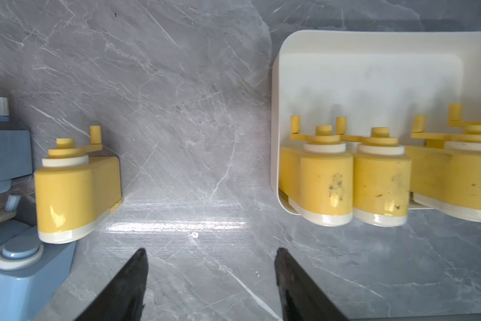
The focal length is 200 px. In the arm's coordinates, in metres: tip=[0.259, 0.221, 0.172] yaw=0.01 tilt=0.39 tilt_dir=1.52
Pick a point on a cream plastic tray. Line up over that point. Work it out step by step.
Cream plastic tray: at (377, 78)
Where the gripper would land: (210, 179)
Offset right in the picture ≈ 0.214 m
Offset up in the picture ≈ 0.123 m
Picture right, in the arm's axes = (cos(yaw), sin(yaw)) = (cos(0.01), sin(0.01)) = (1.000, 0.010)
Picture up, in the arm's axes = (-sin(yaw), cos(yaw)) = (-0.010, 1.000)
Move = offset right × picture right + offset up × picture up = 0.214 × (1.000, 0.010) + 0.123 × (-0.010, 1.000) = (0.213, 0.125) m
Goal = tip + move = (0.259, 0.221) + (0.213, 0.125) = (0.472, 0.346) m
Distance to move = √(0.213² + 0.125²) = 0.247 m
Lined up to begin with (within 0.02 m)? 0.247 ≥ 0.02, so no
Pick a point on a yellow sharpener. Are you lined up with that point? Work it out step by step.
Yellow sharpener: at (77, 181)
Where the gripper would land: (210, 179)
Offset right in the picture ≈ -0.119 m
Offset up in the picture ≈ 0.015 m
Picture right, in the arm's axes = (cos(yaw), sin(yaw)) = (cos(0.01), sin(0.01)) = (1.000, 0.010)
Picture up, in the arm's axes = (-sin(yaw), cos(yaw)) = (-0.010, 1.000)
Move = offset right × picture right + offset up × picture up = -0.119 × (1.000, 0.010) + 0.015 × (-0.010, 1.000) = (-0.119, 0.014) m
Goal = tip + move = (0.259, 0.221) + (-0.119, 0.014) = (0.140, 0.235) m
Distance to move = √((-0.119)² + 0.014²) = 0.120 m
Lined up (within 0.02 m)? 0.120 ≥ 0.02, so no
